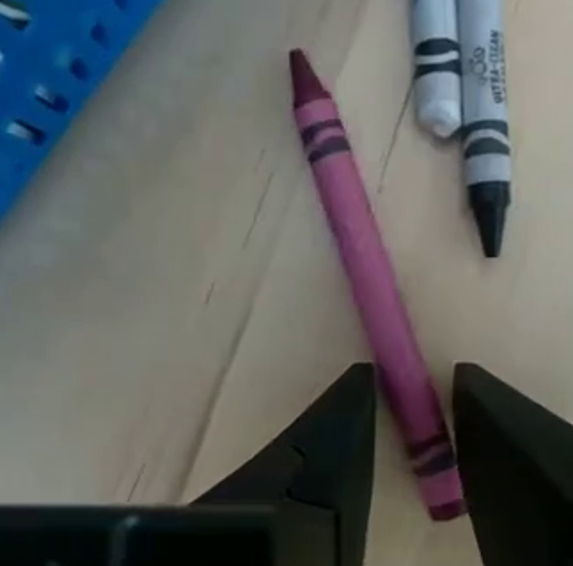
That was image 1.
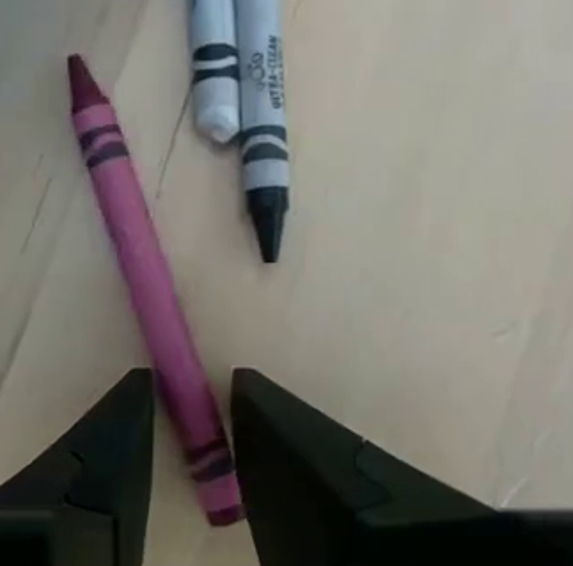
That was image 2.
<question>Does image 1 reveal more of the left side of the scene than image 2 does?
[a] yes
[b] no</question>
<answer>[a] yes</answer>
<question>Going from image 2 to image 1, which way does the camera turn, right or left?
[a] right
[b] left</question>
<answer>[b] left</answer>
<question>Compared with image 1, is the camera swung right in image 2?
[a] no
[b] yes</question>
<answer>[b] yes</answer>
